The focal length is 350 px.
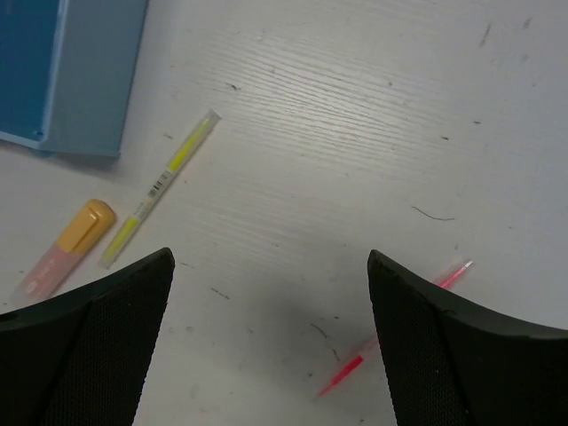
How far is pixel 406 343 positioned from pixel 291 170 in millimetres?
166

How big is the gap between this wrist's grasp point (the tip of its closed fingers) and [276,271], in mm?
110

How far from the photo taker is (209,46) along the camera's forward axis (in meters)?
0.250

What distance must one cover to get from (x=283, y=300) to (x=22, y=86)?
0.248m

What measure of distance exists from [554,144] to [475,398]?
220 mm

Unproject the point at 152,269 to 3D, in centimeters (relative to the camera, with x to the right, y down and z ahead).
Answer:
(-4.8, 1.8, 12.5)

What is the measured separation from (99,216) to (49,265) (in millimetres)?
62

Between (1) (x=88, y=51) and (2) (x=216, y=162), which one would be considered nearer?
(1) (x=88, y=51)

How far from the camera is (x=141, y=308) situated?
4.59 inches

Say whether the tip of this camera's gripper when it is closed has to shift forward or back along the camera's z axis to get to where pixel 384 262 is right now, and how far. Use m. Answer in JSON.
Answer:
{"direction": "back", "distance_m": 0.021}

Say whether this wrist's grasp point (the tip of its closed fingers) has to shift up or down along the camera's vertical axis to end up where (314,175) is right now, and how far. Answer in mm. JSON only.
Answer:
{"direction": "up", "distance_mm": 47}

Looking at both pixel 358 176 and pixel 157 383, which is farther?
pixel 157 383

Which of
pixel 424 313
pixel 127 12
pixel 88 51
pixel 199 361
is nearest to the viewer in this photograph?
pixel 424 313

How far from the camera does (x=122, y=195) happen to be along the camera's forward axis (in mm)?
272

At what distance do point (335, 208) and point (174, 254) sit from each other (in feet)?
0.421

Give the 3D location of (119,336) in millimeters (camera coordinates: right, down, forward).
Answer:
(-48, 35, 101)

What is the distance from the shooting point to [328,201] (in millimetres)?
246

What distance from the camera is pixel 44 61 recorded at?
262 mm

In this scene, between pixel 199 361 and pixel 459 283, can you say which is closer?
pixel 459 283

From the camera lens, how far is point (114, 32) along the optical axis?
0.230m

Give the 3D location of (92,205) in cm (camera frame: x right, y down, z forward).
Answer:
(-14.7, -1.0, 26.5)

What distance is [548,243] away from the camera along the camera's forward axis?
0.225 metres

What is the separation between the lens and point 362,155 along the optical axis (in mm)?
240

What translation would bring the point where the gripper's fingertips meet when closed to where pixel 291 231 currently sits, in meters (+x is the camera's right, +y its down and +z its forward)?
(0.012, -0.007, 0.103)

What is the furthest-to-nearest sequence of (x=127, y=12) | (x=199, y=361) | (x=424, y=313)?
(x=199, y=361) > (x=127, y=12) > (x=424, y=313)

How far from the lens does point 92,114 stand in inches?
9.05

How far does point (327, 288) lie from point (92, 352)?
0.184 metres
